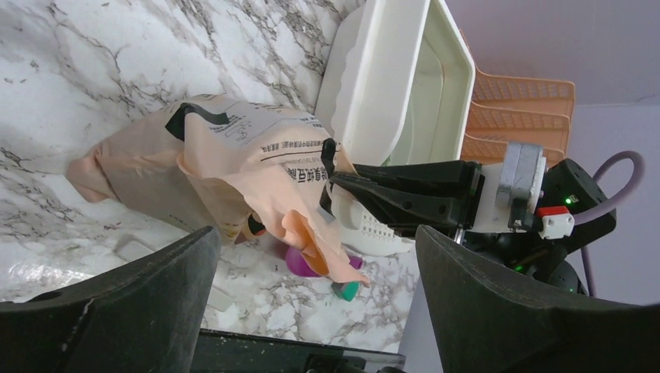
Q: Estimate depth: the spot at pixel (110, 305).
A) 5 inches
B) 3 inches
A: B) 3 inches
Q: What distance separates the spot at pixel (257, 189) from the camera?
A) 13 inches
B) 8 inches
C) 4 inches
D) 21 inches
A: B) 8 inches
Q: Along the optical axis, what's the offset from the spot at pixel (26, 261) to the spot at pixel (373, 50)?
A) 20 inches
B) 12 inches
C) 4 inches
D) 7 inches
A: D) 7 inches
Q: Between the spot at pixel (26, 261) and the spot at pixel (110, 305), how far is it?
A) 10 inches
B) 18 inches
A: A) 10 inches
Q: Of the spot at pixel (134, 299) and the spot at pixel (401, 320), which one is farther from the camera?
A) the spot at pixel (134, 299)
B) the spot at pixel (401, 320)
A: B) the spot at pixel (401, 320)
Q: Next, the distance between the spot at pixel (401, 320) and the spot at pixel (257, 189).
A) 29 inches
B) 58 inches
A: A) 29 inches
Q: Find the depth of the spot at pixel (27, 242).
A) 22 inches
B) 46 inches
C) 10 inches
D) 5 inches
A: C) 10 inches
